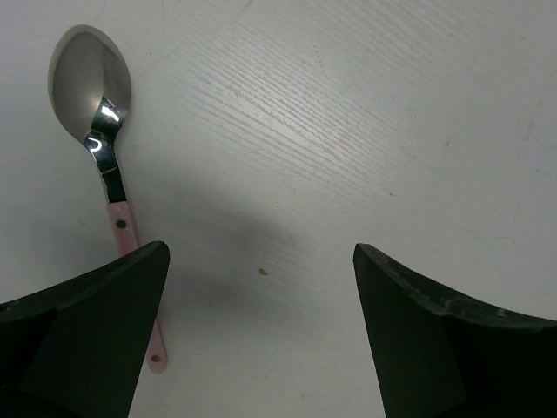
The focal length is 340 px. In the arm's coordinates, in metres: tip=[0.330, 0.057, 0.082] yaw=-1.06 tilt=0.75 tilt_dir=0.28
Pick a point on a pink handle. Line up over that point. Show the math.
Pink handle: at (122, 226)
Where the gripper would land: (242, 221)
Offset right in the picture ≈ -0.071 m
Offset up in the picture ≈ 0.001 m
Picture right, in the arm's axes = (cos(yaw), sin(yaw)) = (cos(-1.06), sin(-1.06)) = (0.489, -0.872)
Picture up, in the arm's axes = (-sin(yaw), cos(yaw)) = (0.872, 0.489)
Move = offset right * picture right + offset up * picture up = -0.071 * (0.489, -0.872) + 0.001 * (0.872, 0.489) = (-0.034, 0.062) m
Target = tip + move = (0.330, 0.057) + (-0.034, 0.062) = (0.296, 0.119) m
Length of the move = sqrt((-0.034)^2 + 0.062^2) = 0.071 m
Already lined up (within 0.02 m)? 0.071 >= 0.02, so no
